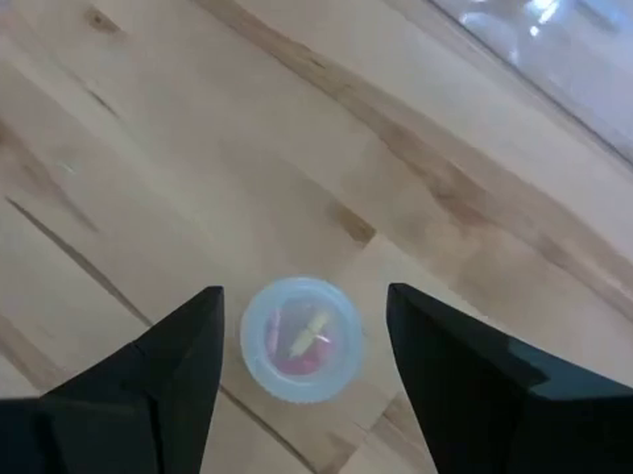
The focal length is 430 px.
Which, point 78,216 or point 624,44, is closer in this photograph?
point 78,216

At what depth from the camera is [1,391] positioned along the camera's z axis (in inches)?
5.84

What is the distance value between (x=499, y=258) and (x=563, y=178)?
0.046 m

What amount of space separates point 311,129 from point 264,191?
0.034 meters

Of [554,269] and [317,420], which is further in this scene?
[554,269]

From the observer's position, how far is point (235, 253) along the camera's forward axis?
168 mm

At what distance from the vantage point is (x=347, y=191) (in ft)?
0.582

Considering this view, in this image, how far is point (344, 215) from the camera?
0.175 meters

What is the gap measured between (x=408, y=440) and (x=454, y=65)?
156 millimetres

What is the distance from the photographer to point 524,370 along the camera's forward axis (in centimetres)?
6.7

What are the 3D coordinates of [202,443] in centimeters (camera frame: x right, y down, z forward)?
(-2.2, 4.0, 8.2)

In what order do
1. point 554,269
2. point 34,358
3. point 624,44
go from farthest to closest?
point 624,44 → point 554,269 → point 34,358

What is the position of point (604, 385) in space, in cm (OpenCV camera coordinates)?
(4.1, 2.1, 6.4)

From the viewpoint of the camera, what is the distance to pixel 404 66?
19.1 centimetres

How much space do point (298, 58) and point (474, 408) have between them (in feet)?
0.523

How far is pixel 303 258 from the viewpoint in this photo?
0.559ft

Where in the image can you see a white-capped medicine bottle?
[301,339]

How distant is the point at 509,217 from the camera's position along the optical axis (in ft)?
0.598
